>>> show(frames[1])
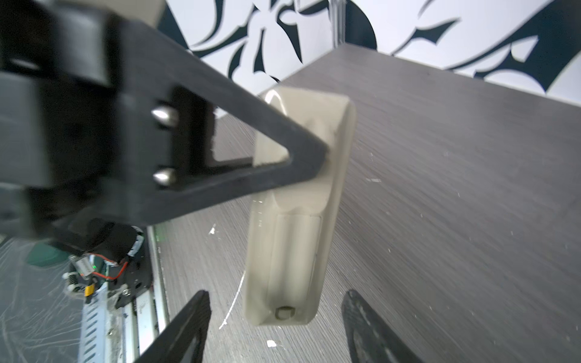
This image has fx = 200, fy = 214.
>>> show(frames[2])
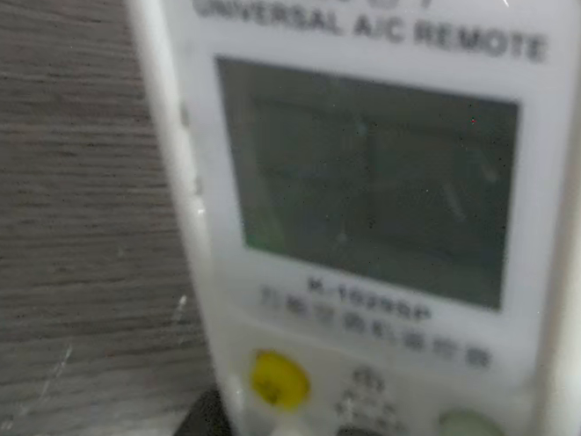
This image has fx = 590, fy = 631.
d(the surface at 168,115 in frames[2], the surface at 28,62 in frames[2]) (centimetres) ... 9.1
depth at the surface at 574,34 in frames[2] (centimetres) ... 4.1
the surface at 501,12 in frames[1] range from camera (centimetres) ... 38.1
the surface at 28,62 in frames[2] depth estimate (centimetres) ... 13.9
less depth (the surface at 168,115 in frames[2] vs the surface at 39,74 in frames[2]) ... surface at 168,115 in frames[2]
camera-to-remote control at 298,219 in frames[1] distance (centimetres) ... 8.9
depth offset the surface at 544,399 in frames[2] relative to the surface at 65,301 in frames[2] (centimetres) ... -8.2
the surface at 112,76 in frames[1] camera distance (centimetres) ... 6.1
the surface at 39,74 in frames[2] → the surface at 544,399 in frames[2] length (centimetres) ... 12.2
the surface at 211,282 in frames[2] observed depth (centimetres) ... 7.7
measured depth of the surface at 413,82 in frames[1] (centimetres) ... 46.9
